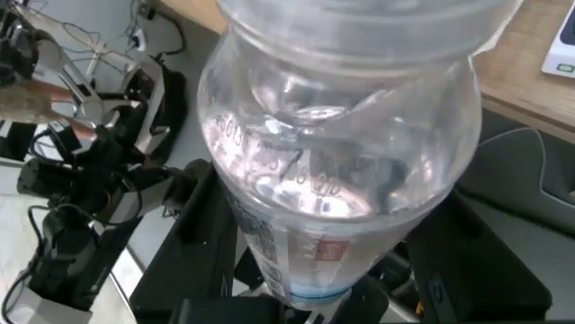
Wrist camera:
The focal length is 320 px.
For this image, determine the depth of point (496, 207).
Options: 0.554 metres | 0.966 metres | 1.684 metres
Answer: 0.966 metres
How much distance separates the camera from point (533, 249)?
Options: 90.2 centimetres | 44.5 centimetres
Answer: 90.2 centimetres
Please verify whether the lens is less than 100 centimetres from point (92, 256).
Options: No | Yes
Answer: Yes
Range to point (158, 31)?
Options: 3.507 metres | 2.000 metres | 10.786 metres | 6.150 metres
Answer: 2.000 metres
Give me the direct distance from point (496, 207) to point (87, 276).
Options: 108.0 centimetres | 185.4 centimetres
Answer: 108.0 centimetres
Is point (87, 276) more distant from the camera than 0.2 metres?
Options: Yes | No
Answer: Yes
